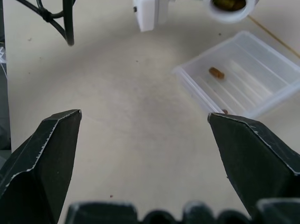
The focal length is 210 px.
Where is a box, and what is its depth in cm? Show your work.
Pixel: (257, 74)
Endpoints: (197, 102), (282, 55)
Apparent size = √((282 - 197)² + (102 - 55)²) = 97 px
Real size ≈ 11.8 cm
Depth = focal length × real size / apparent size = 210 × 11.8 / 97 = 25.5 cm
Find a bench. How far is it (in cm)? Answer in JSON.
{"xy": [120, 124], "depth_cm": 26.9}
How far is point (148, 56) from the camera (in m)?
0.322
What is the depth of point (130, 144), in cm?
25.3
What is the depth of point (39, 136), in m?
0.067
